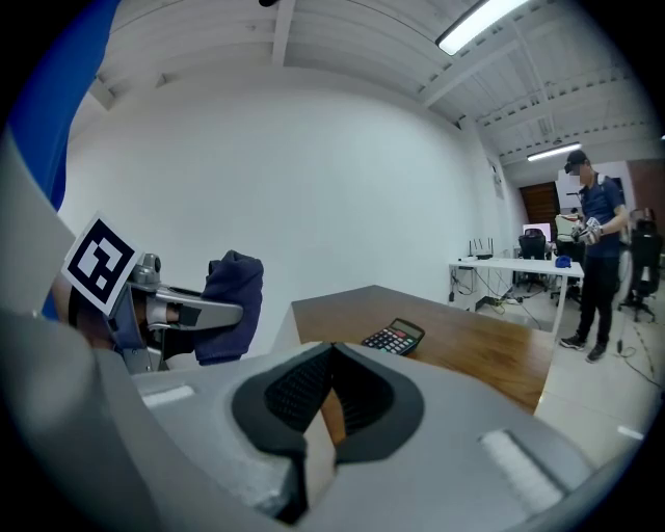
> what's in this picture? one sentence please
a gripper's view of a brown table with a calculator on it, with another gripper holding a dark cloth on the left and a person standing in the background on the right.
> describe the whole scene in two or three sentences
a gripper with dark jaws faces a brown table with a calculator on it, while another gripper with a black and white square marker holds a dark bluish cloth on the left. behind them is a big plain white wall, and on the right a person in a cap and dark clothes stands by a white desk with office chairs nearby. the room has a white ceiling with beams and bright strip lights.
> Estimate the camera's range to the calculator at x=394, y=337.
Roughly 37 cm.
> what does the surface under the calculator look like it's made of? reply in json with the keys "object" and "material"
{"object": "tabletop", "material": "wood or wood-look laminate"}
